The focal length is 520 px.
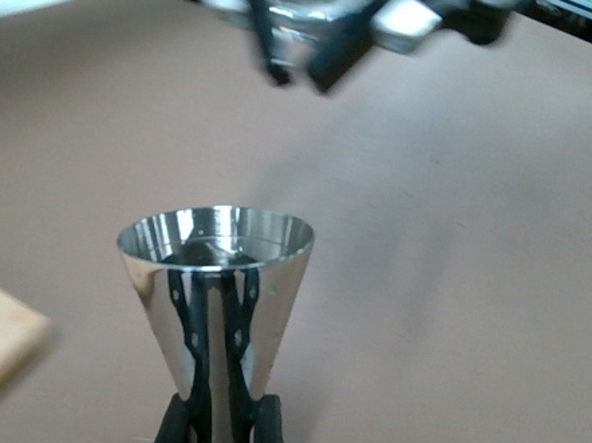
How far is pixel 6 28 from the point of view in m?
0.45

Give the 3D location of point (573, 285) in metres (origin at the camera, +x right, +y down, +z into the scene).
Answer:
(0.208, 0.048, 0.403)

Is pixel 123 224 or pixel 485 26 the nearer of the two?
pixel 485 26

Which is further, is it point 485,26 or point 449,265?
point 449,265

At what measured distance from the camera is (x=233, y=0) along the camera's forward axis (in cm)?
22.5

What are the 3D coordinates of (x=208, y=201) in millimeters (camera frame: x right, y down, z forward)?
(-61, -14, 355)

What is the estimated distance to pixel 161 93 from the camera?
0.45m

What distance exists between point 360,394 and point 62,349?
6.02 inches

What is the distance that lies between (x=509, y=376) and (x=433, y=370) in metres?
0.05

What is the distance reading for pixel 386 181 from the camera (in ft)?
1.44

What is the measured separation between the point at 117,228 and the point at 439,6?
0.700ft

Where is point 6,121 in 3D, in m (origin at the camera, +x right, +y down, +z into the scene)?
(-0.208, -0.072, 0.357)

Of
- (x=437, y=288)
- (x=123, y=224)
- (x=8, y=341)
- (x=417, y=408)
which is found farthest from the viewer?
(x=437, y=288)

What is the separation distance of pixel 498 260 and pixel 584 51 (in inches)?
28.76

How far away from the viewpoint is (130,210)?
32.6 cm

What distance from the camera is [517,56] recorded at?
809 mm

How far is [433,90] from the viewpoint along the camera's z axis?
0.62m

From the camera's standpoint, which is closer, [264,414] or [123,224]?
[264,414]

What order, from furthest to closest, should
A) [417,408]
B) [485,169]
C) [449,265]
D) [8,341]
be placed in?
[485,169]
[449,265]
[417,408]
[8,341]

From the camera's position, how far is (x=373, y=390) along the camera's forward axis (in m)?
0.28

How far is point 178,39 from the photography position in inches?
21.10

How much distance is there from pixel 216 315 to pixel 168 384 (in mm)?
153

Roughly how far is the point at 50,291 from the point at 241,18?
168mm
